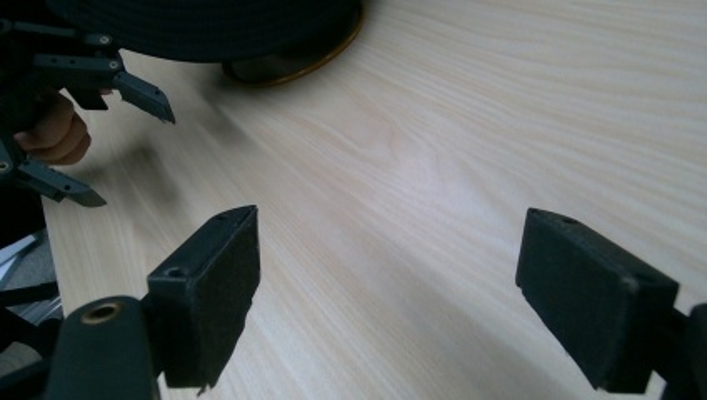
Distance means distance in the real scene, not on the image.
Let me check the distance from the spot at pixel (479,39) to the spot at pixel (69,159).
Answer:
About 0.340 m, straight-line.
Please tell me the depth of the spot at pixel (20,347) as seen from the camera.
Answer:
The camera is 0.359 m from the spot at pixel (20,347).
What distance is the spot at pixel (269,314) from the camera at?
Answer:
0.205 m from the camera.
Estimate how far the spot at pixel (70,287) lies from the spot at pixel (432,287) in the physical scene.
Answer:
It's about 0.265 m.
What distance separates the spot at pixel (69,159) from the camera?
Answer:
Around 0.292 m.
From this vantage point, how far off is the spot at pixel (429,350)?
Answer:
It's about 0.168 m away.
Find the distance between the spot at pixel (20,347) and the spot at pixel (269,314).
Answer:
Roughly 0.332 m in a straight line.
What's the depth to the spot at pixel (432,287)?
Answer:
The depth is 0.183 m.
